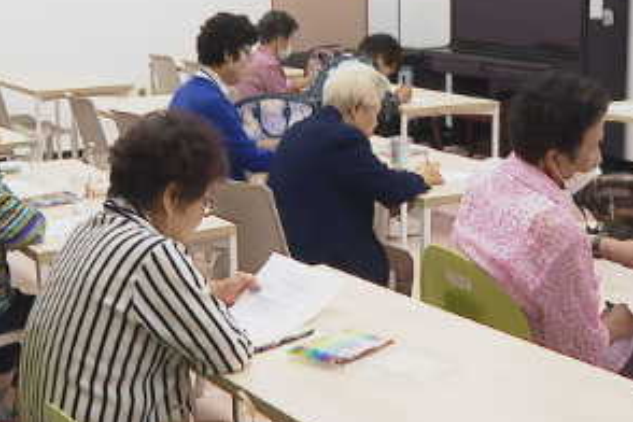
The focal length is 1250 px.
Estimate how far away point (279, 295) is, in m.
2.744
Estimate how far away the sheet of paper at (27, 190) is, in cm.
425.2
